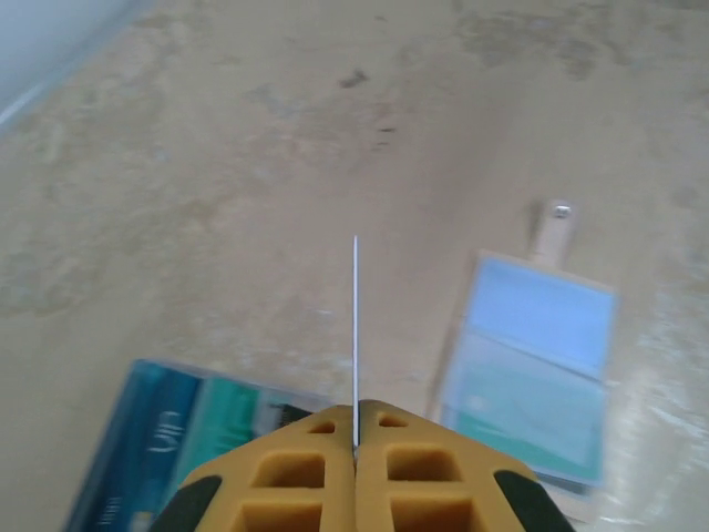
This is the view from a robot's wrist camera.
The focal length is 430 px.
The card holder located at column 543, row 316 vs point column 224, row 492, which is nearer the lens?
point column 224, row 492

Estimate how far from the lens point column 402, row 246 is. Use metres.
0.340 metres

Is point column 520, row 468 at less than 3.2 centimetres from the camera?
no

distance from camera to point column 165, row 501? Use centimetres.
21.5 centimetres

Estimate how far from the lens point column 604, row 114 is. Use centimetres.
39.6 centimetres

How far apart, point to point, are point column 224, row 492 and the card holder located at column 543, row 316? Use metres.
0.290 metres

